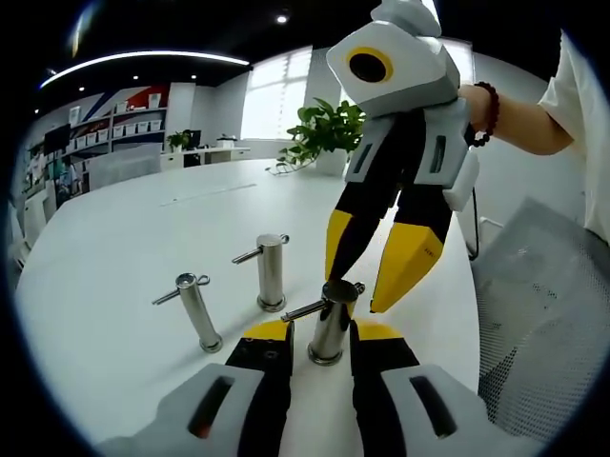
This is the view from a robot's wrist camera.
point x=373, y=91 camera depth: 4 inches
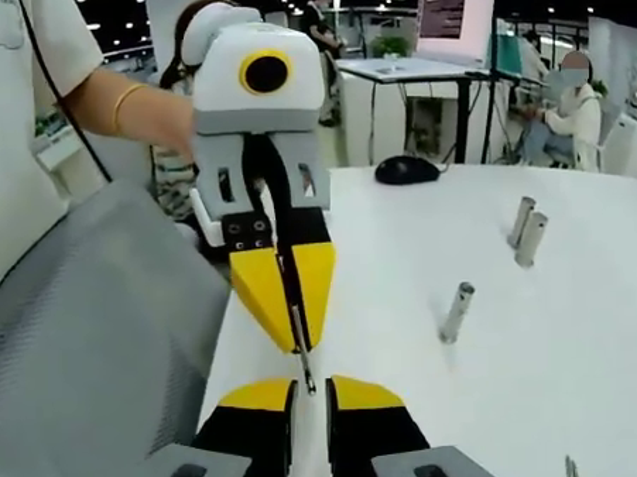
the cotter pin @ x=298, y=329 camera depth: 5 inches
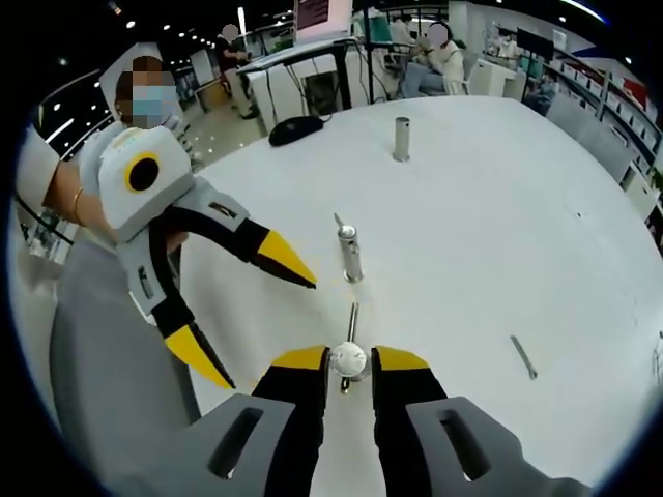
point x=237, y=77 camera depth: 88 inches
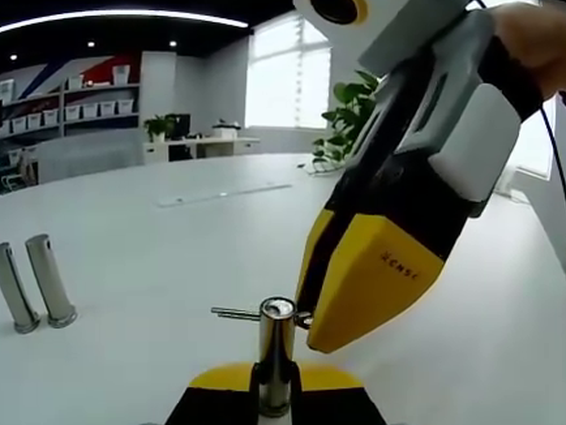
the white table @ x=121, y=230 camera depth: 13 inches
